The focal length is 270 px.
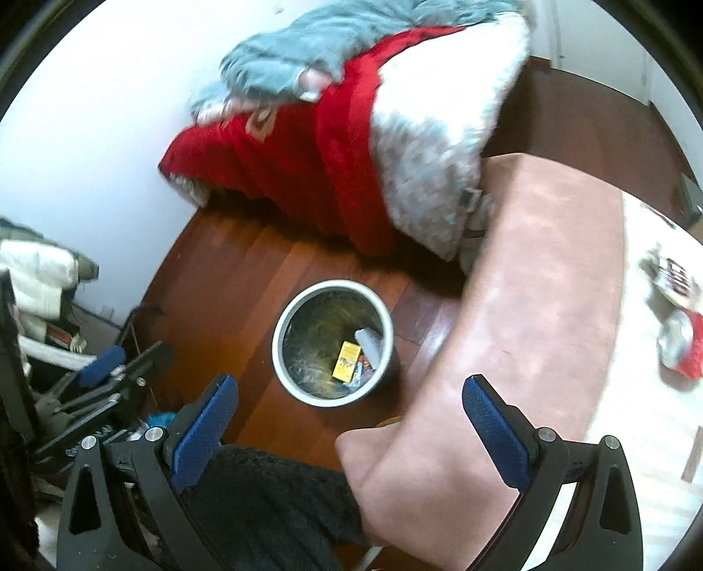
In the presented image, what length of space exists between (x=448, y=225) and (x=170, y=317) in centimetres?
133.3

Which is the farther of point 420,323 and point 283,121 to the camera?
point 420,323

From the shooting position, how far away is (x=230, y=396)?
0.100m

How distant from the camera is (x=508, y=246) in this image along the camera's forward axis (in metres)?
0.282

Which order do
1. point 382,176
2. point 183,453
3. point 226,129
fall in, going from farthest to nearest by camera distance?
1. point 226,129
2. point 382,176
3. point 183,453

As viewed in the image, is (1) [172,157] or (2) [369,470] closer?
(2) [369,470]

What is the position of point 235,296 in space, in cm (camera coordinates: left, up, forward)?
(46.5, 0.8, 104.2)

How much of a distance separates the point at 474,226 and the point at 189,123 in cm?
157.5

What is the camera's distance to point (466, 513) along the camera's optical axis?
0.600 ft

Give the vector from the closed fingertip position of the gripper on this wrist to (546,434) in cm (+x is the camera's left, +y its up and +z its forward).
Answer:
(-6.2, -0.7, -6.8)

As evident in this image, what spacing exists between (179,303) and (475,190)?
135.1 cm

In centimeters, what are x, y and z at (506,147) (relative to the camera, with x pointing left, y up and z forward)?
(-66.7, 64.0, 87.8)

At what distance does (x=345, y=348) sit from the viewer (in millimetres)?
700

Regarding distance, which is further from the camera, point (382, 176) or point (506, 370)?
point (382, 176)

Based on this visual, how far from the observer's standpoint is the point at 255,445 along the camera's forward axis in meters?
0.745

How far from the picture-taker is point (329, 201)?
27.38 inches

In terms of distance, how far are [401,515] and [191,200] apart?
1.745 meters

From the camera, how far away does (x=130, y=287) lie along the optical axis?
1208mm

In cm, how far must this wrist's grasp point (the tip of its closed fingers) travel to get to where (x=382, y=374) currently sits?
33.5

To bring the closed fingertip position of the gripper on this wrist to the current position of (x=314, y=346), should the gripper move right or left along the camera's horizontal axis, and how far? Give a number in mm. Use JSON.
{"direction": "left", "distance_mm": 85}

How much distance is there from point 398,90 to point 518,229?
1.211 ft

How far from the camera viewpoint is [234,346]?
3.083ft

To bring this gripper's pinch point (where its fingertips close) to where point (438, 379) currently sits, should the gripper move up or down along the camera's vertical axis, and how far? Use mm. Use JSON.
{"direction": "down", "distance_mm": 45}

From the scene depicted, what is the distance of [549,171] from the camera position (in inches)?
11.57

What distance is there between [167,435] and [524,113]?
5.337 ft

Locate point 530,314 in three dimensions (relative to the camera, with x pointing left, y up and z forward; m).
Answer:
(-0.193, -0.017, 0.242)

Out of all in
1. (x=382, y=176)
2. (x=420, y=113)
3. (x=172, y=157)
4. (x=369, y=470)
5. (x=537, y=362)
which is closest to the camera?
(x=537, y=362)
